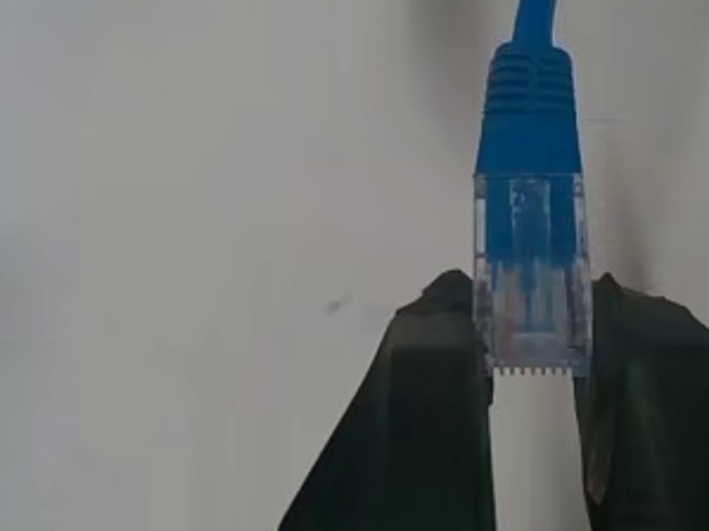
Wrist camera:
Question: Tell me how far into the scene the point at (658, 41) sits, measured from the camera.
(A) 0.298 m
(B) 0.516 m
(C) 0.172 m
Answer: C

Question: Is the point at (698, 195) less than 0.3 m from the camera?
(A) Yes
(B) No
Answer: A

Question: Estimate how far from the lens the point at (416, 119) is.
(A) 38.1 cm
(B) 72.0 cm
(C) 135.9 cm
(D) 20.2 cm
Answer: D

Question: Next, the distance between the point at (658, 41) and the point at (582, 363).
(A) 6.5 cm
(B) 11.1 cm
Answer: B

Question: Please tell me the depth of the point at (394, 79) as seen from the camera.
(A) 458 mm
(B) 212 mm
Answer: B

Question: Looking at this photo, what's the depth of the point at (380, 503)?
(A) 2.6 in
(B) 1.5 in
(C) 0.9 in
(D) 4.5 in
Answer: A

